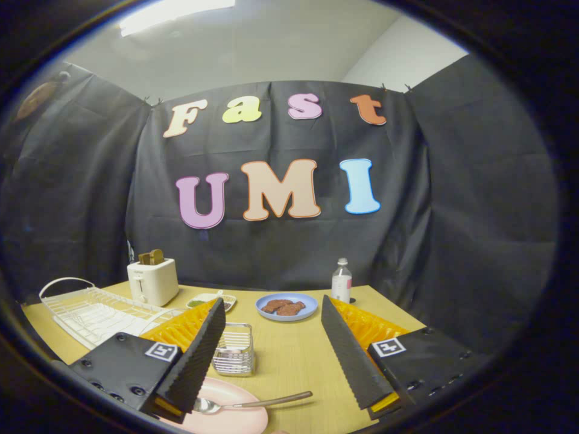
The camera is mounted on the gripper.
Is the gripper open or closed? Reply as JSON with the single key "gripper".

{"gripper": "open"}

What's the depth of point <362, 87> in this frame? Roughly is fine.

Its depth is about 990 mm.

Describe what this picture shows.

A two-fingered gripper faces a light wooden table set with plates, a toaster, a wire rack and a bottle, in front of black curtains with colourful letters reading "Fast UMI".

Quick one: depth of point <436, 260>? Roughly is fine.

I'd say 730 mm.

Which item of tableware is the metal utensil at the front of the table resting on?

The pink plate

which is deeper the white toaster at <153, 280> or the small dish at <230, 301>

My answer is the small dish.

